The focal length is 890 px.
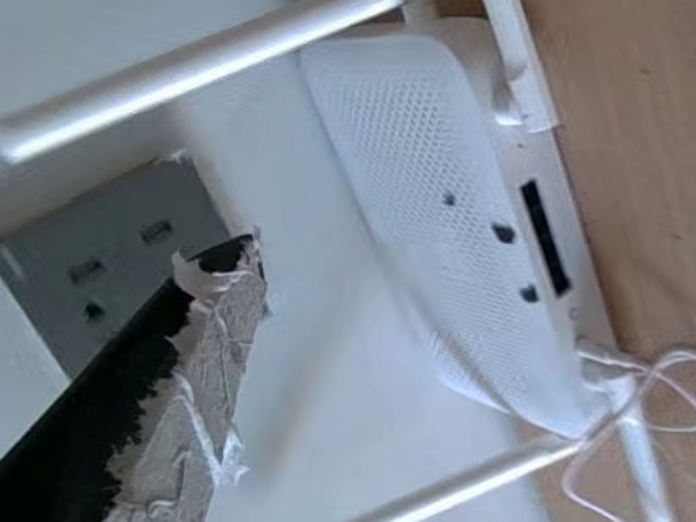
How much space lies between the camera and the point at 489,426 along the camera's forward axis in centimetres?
52.5

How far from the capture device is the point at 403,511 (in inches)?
19.32

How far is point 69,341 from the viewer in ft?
1.308

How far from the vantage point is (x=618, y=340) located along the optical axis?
420 millimetres

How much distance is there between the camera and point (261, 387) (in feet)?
1.482

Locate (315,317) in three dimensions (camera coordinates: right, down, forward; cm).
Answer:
(-1.4, 2.8, 45.7)

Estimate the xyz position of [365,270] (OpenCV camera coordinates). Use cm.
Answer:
(1.1, 0.5, 46.6)

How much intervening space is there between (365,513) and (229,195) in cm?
19.1

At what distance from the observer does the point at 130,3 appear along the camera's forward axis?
0.391 meters

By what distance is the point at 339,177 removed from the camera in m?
0.450

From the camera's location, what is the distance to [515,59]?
35.8 cm

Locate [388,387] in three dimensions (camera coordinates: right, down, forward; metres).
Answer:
(0.023, 0.068, 0.484)

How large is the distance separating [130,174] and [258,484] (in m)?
0.165

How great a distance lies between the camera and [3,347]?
0.393 m
